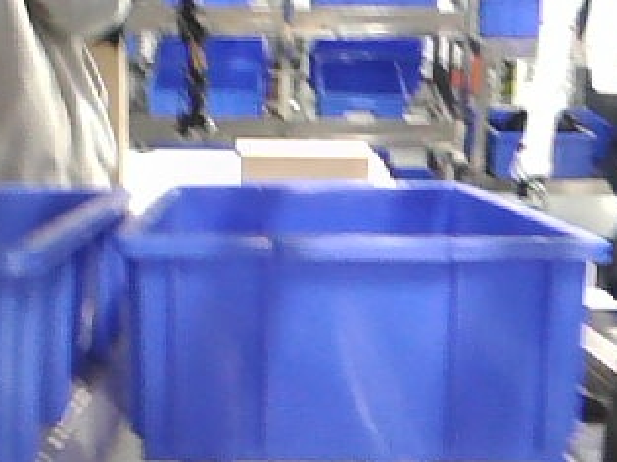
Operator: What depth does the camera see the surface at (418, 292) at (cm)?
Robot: About 69.8cm from the camera.
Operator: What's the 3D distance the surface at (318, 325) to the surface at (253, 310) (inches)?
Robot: About 1.9in, straight-line.
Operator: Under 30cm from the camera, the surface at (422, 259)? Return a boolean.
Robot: False
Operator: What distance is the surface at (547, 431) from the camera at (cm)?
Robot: I'd estimate 73.9cm.
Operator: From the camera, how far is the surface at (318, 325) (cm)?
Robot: It's about 70.2cm away.
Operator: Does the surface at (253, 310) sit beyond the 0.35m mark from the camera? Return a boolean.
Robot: True
